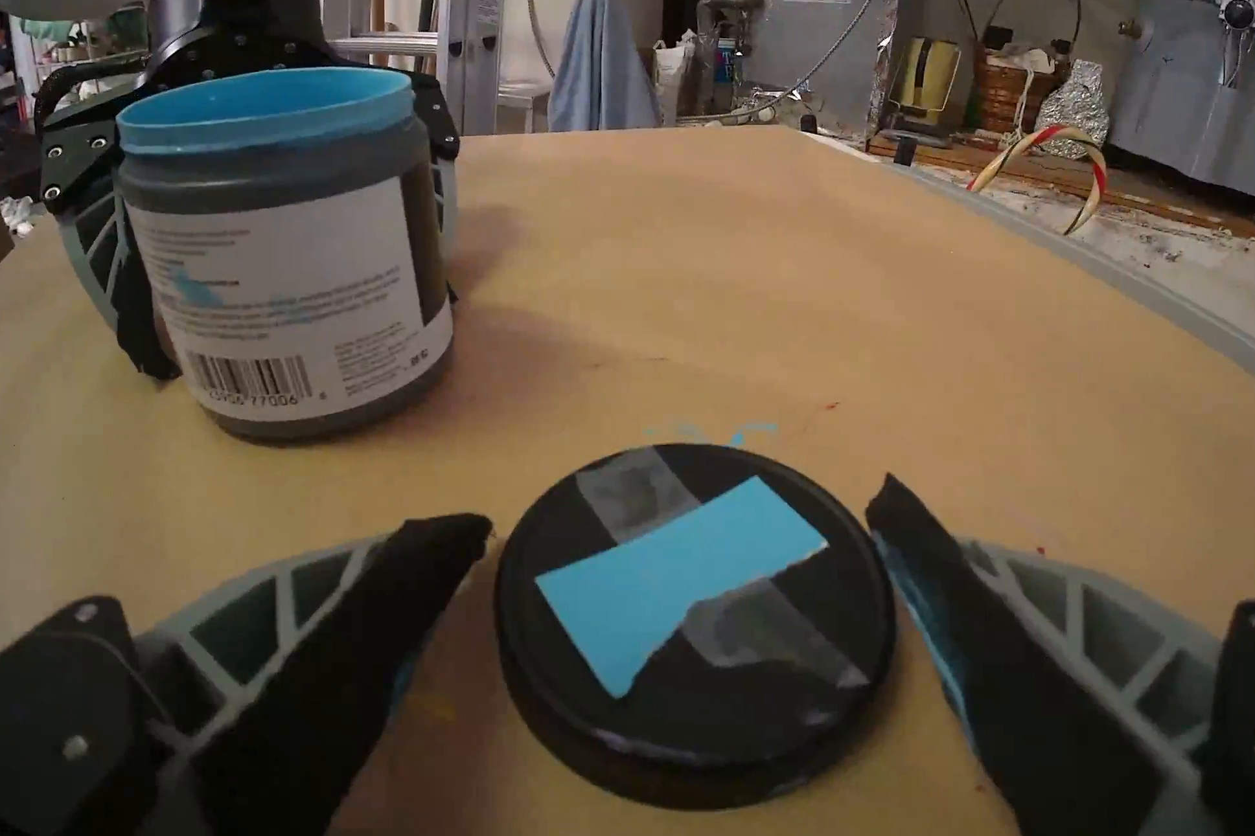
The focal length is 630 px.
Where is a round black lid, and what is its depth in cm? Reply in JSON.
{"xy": [761, 686], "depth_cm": 9.5}
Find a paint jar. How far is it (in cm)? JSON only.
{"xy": [277, 192], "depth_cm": 11.7}
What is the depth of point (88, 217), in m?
0.167
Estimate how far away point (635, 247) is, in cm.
26.7
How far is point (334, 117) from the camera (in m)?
0.120
